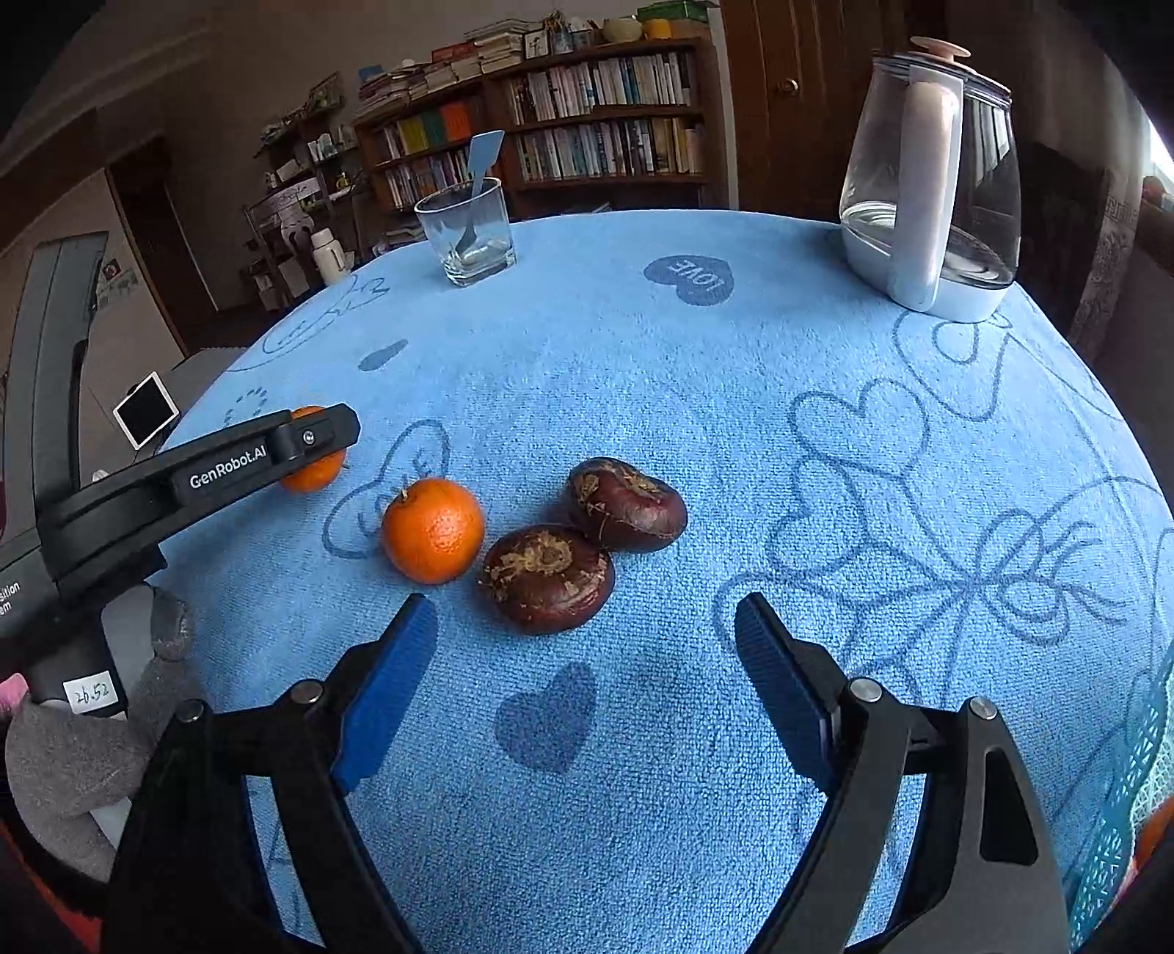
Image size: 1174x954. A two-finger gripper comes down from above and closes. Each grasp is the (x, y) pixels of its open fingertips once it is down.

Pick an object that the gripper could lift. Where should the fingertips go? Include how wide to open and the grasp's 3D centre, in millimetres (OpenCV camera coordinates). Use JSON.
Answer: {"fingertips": [[382, 583], [500, 498]], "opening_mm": 57, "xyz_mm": [-54, 23, 165]}

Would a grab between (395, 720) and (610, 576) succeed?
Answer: No

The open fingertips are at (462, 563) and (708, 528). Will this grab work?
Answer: No

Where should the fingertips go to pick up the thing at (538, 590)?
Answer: [[474, 619], [677, 479]]

